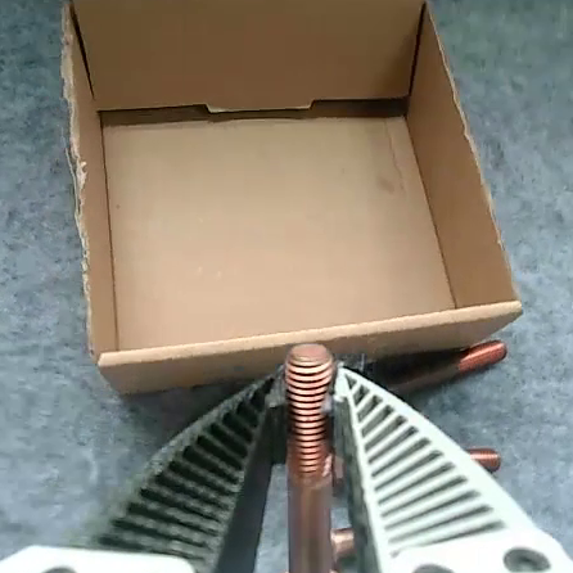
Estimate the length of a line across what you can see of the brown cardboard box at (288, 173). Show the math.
Real size ≈ 15.7 cm
Opposite edges: (77, 195), (475, 154)
Size in pixels = √((475 − 77)² + (195 − 154)²) = 400 px
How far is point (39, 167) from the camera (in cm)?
25.6
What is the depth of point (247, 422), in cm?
11.5
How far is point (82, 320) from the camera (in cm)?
23.6
